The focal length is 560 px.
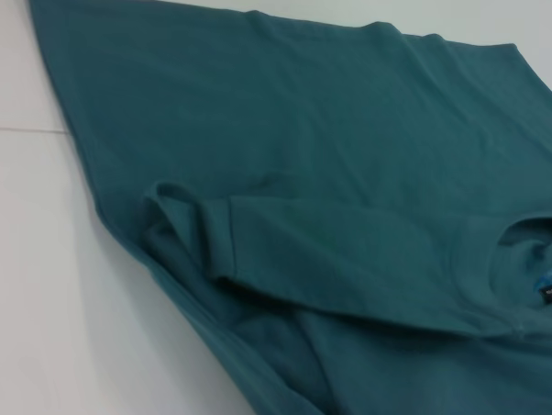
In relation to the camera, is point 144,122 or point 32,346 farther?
point 144,122

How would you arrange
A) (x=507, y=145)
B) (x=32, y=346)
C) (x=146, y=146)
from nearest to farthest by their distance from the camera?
1. (x=32, y=346)
2. (x=146, y=146)
3. (x=507, y=145)

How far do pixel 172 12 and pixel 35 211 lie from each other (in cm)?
23.1

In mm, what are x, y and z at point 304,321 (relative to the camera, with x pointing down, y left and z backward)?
(58, -15, -282)

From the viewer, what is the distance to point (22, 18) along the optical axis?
1.191ft

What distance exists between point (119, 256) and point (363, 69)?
30.9 centimetres

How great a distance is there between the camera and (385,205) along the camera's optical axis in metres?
0.372

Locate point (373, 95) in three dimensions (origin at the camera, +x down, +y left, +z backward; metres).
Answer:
(-0.094, -0.081, -0.469)

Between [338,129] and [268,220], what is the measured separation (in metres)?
0.131

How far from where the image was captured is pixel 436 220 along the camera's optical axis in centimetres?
37.8

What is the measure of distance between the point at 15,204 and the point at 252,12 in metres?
0.296

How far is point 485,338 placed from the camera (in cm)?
31.0

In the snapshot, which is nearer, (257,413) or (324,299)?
(257,413)

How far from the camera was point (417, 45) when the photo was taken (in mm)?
578

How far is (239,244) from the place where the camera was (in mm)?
294

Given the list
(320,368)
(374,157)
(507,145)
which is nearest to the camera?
(320,368)

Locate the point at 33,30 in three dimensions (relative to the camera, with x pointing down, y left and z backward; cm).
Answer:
(-11.3, 15.5, -35.9)

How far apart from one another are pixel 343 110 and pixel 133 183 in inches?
7.70

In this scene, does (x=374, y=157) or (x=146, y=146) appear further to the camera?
(x=374, y=157)

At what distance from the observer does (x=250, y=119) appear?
38.1 centimetres

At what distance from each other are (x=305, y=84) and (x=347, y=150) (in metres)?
0.074

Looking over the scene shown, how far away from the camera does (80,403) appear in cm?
21.5

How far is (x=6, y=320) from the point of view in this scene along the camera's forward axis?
226 millimetres
